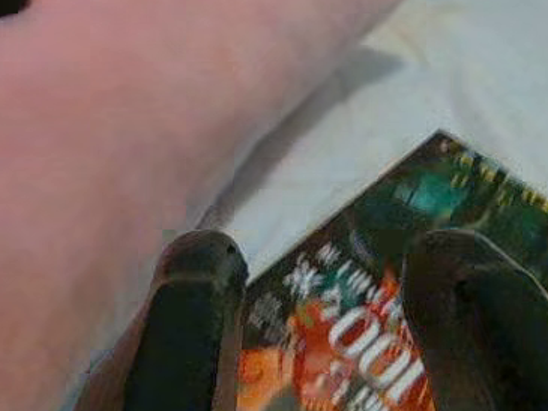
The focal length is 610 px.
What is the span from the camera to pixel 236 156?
303mm

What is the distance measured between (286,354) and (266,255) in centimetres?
6.0

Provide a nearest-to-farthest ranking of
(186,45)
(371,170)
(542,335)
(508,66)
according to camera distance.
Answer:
1. (542,335)
2. (186,45)
3. (371,170)
4. (508,66)

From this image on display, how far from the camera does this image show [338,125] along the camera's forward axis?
1.269 feet

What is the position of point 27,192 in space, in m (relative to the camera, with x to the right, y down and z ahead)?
(-0.089, -0.004, 0.223)

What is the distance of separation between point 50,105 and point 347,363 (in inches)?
6.48

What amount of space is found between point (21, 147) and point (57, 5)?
0.071 meters

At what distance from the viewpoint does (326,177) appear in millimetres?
351

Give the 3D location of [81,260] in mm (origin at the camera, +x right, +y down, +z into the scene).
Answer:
(-73, 21, 233)

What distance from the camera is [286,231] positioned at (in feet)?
1.068

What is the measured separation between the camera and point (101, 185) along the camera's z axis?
24.1 cm

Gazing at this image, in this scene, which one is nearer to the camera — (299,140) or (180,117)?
(180,117)

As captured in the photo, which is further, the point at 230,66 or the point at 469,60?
the point at 469,60

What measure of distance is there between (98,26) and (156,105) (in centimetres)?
4.2

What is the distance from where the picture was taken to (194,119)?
272 millimetres

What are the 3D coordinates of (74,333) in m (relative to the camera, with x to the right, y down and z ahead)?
(-0.076, 0.049, 0.231)

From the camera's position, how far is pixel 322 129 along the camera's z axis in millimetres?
384

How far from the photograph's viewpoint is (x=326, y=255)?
305 millimetres

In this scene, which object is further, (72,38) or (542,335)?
(72,38)

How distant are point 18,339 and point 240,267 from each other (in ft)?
0.476

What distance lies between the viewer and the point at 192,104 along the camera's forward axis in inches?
10.71

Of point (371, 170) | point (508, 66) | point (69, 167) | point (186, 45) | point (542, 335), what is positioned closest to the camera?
point (542, 335)
